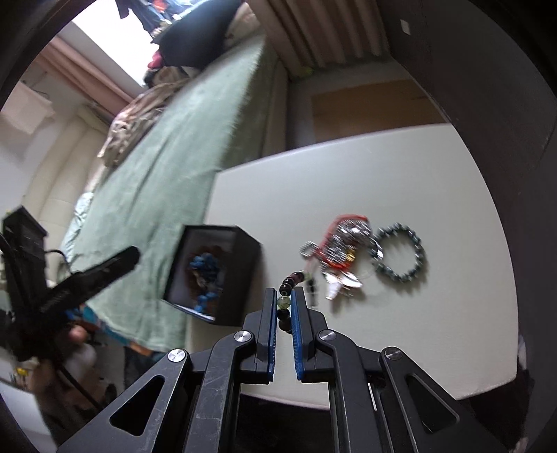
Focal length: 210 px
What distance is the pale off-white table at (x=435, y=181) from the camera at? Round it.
~8 inches
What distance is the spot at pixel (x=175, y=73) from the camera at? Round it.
~48 inches
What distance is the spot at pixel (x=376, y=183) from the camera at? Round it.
~10 inches
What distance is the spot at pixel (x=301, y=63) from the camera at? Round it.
~45 inches
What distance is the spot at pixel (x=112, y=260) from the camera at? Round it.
~6 inches
